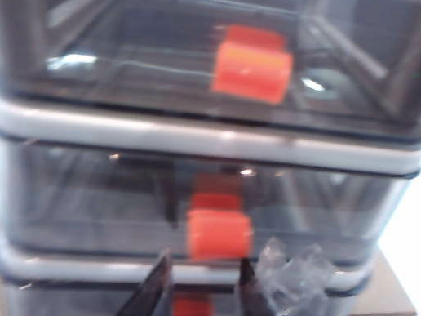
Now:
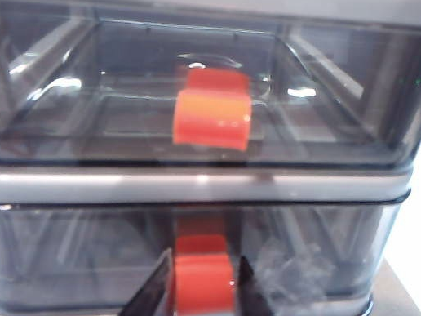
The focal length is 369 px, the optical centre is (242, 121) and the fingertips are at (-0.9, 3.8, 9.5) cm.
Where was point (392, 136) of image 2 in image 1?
[411, 115]
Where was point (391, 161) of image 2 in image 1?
[407, 137]
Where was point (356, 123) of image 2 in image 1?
[375, 102]
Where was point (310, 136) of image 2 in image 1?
[329, 110]
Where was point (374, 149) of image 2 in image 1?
[393, 124]
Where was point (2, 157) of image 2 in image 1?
[35, 94]
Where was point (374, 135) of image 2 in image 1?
[393, 112]
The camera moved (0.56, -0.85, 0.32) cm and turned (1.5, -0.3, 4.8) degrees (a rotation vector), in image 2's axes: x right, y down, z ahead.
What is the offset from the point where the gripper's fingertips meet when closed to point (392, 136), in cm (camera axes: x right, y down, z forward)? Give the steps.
Same point in image 1: (411, 115)
Lens distortion: small
Without the rotation = (411, 115) rotated by (-1.5, 0.3, -4.8) degrees = (413, 110)
Shift in y = 110 - 136 = -26 px
Pixels from centre = 110 - 121 = -11 px
Depth = (focal length × move down - pixels from centre × move ahead) / shift = (369 × (-0.85) - (-11) × 0.32) / (-26) = (-313.65 - (-3.52)) / (-26) = -310.13 / (-26) = 11.9 cm
Right of the camera = (x - centre x) × depth / focal length = (392 - 242) × 11.9 / 369 = 4.8 cm
Down from the camera = (y - centre y) × depth / focal length = (136 - 121) × 11.9 / 369 = 0.5 cm
Offset = (right, down, depth) - fingertips = (4.8, 0.5, 11.9) - (-0.9, 3.8, 9.5) = (5.7, -3.3, 2.4) cm
Between the fingers? no
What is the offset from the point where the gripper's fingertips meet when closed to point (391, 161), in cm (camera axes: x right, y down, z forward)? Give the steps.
Same point in image 1: (407, 137)
Lens distortion: small
Without the rotation = (407, 137) rotated by (-1.5, 0.3, -4.8) degrees = (411, 133)
Shift in y = 133 - 161 = -28 px
Pixels from centre = 133 - 121 = 12 px
Depth = (focal length × move down - pixels from centre × move ahead) / shift = (369 × (-0.85) - 12 × 0.32) / (-28) = (-313.65 - 3.84) / (-28) = -317.49 / (-28) = 11.3 cm
Right of the camera = (x - centre x) × depth / focal length = (391 - 242) × 11.3 / 369 = 4.6 cm
Down from the camera = (y - centre y) × depth / focal length = (161 - 121) × 11.3 / 369 = 1.2 cm
Offset = (right, down, depth) - fingertips = (4.6, 1.2, 11.3) - (-0.9, 3.8, 9.5) = (5.5, -2.6, 1.8) cm
Between the fingers? no
